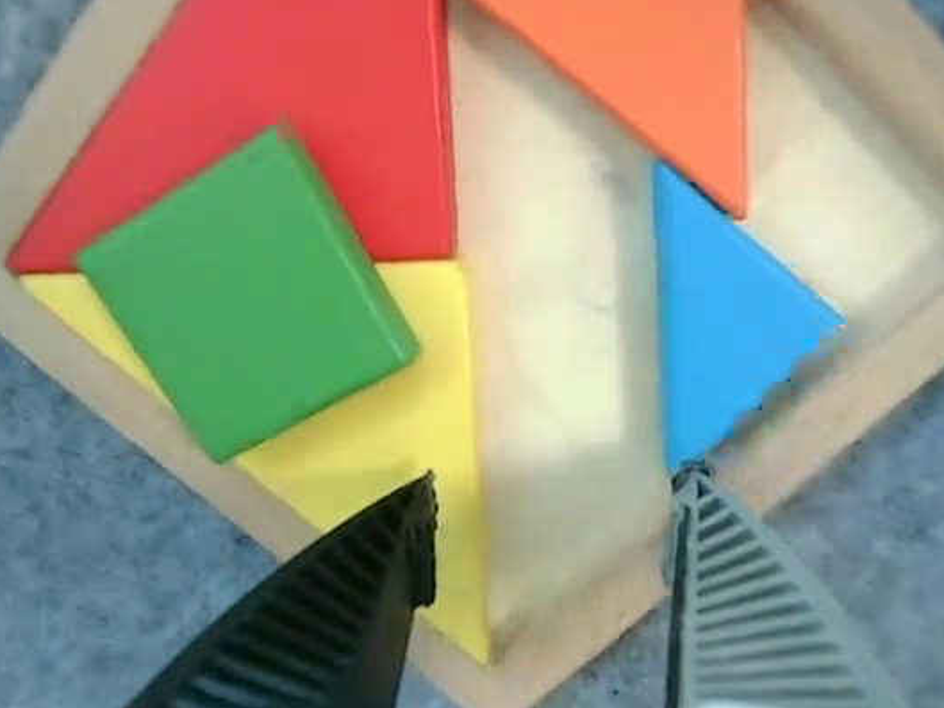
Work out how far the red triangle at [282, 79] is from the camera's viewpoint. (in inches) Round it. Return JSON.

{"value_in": 4}

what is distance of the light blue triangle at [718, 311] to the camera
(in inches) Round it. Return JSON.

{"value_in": 4}

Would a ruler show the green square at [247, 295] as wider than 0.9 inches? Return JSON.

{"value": true}

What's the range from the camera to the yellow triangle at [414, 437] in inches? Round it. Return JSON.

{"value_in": 5}

